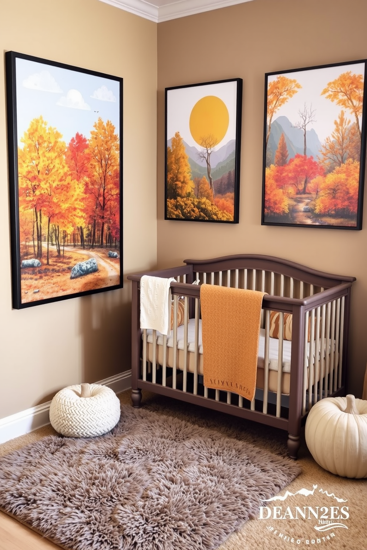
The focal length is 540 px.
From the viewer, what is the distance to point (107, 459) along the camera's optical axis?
98.0 inches

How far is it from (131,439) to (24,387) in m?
0.64

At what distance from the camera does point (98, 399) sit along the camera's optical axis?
272 cm

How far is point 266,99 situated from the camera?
303cm

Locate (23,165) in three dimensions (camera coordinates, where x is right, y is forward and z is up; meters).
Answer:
(-0.79, 2.65, 0.54)

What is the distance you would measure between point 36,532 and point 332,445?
1.25 meters

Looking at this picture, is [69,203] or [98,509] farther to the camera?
[69,203]

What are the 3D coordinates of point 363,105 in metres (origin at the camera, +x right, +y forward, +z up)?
(0.91, 2.72, 0.86)

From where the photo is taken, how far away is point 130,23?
10.7 feet

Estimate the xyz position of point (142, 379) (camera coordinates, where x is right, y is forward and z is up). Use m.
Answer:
(-0.24, 3.13, -0.61)

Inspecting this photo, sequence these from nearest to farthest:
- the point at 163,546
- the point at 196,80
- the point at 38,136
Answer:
1. the point at 163,546
2. the point at 38,136
3. the point at 196,80

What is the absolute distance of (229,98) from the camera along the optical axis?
3.18 metres

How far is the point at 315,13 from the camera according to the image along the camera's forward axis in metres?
2.85

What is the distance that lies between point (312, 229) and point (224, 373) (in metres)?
0.96

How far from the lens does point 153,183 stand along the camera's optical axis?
141 inches

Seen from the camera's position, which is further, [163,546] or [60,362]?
[60,362]

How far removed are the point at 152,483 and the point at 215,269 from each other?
4.79 feet

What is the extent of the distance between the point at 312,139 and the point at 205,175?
0.72 meters

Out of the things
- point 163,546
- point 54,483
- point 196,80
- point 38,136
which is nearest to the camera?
point 163,546

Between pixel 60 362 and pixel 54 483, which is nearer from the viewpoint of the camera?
pixel 54 483

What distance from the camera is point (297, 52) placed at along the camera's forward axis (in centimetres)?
294

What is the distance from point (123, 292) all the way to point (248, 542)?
1.80 meters

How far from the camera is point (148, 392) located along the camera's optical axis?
3.42 m
